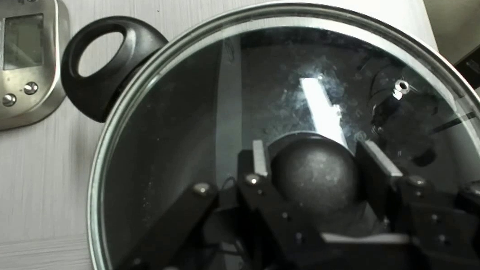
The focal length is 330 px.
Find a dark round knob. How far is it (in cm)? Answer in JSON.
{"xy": [315, 171], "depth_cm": 15.8}
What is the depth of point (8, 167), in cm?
34.8
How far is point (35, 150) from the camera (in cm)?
35.1
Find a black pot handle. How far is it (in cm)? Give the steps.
Pixel: (143, 45)
Endpoints: (71, 101), (137, 18)
Span in pixels = √((137 − 71)² + (101 − 18)²) = 106 px
Physical span ≈ 7.9 cm
Distance from the camera = focal length × physical span ÷ span in pixels = 330 × 7.9 ÷ 106 = 24.6 cm
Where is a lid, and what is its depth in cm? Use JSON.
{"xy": [177, 111], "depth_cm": 22.5}
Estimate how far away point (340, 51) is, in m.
0.231
